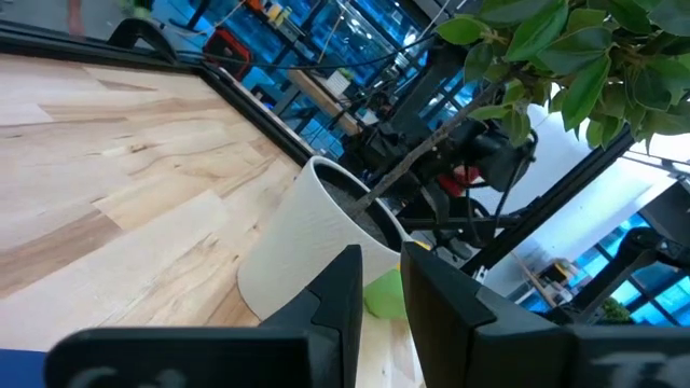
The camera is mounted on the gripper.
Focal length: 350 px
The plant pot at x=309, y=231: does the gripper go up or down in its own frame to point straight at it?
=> Down.
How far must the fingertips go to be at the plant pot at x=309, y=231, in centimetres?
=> About 18.5 centimeters.
